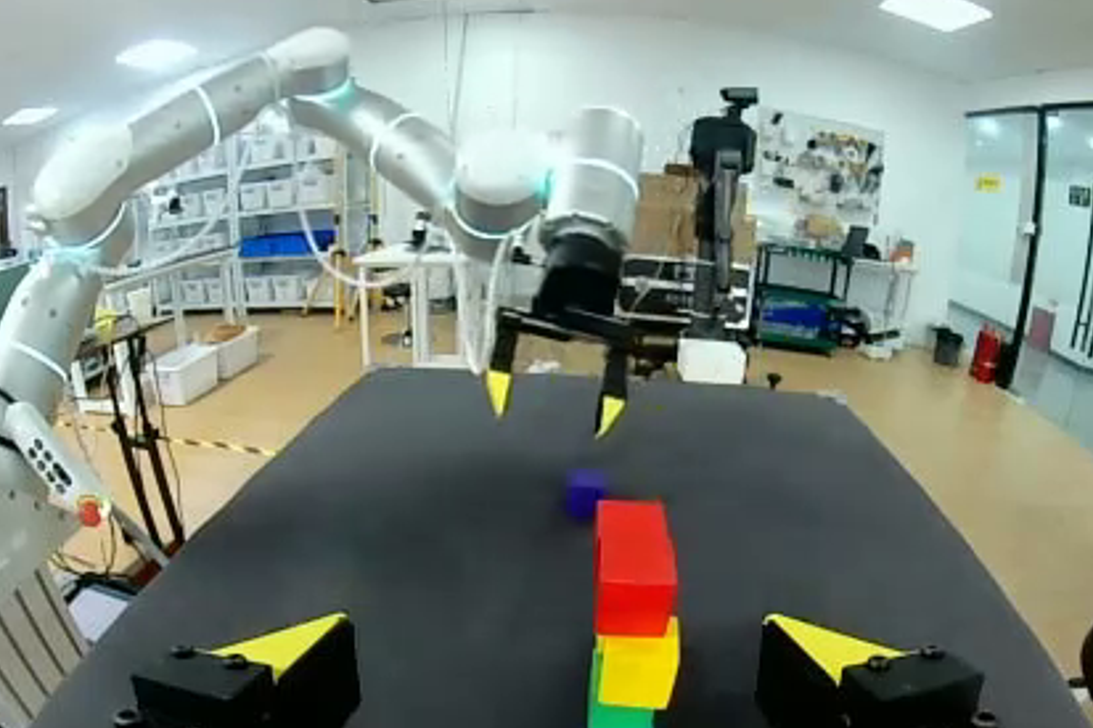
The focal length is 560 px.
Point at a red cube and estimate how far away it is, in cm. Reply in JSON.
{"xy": [633, 546], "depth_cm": 22.7}
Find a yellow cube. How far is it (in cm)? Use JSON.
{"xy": [641, 665], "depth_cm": 20.8}
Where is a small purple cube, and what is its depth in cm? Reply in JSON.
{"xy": [588, 485], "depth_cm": 45.3}
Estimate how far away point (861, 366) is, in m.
3.638
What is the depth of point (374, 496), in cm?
46.6
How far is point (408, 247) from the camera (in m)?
2.432
